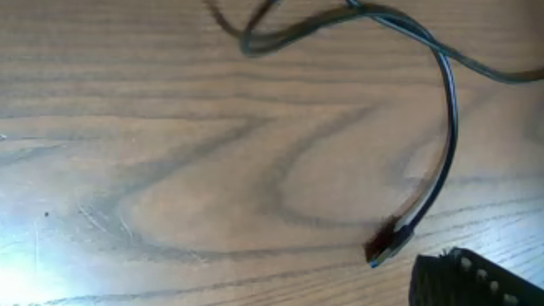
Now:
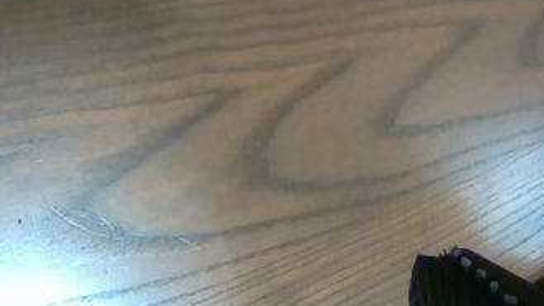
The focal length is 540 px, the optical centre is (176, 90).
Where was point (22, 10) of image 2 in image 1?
[83, 11]
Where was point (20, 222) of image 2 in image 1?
[47, 215]
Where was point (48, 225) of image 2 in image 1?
[72, 222]
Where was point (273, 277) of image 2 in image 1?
[271, 304]
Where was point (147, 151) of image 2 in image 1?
[176, 164]
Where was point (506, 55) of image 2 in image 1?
[512, 125]
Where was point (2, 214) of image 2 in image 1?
[31, 204]
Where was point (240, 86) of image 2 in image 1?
[270, 116]
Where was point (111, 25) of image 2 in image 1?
[162, 39]
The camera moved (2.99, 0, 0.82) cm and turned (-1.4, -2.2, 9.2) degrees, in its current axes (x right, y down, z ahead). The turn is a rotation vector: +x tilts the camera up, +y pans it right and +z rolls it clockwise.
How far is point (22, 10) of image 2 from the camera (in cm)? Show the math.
In image 1: (83, 11)
Lens distortion: small
With the camera's turn undone = (83, 11) rotated by (1.4, 2.2, -9.2) degrees = (91, 12)
Disparity in x = 91 - 22 = 69 px
Pixels from centre = 91 - 176 = -85 px
Depth = (focal length * move right - pixels from centre * move ahead) / disparity = (540 * 2.99 - (-85) * 0.82) / 69 = (1614.6 - (-69.7)) / 69 = 1684.3 / 69 = 24.4 cm
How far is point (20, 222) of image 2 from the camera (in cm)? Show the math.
In image 1: (47, 215)
Lens distortion: small
With the camera's turn undone = (47, 215) rotated by (1.4, 2.2, -9.2) degrees = (90, 217)
Disparity in x = 90 - 20 = 70 px
Pixels from centre = 90 - 176 = -86 px
Depth = (focal length * move right - pixels from centre * move ahead) / disparity = (540 * 2.99 - (-86) * 0.82) / 70 = (1614.6 - (-70.52)) / 70 = 1685.12 / 70 = 24.1 cm
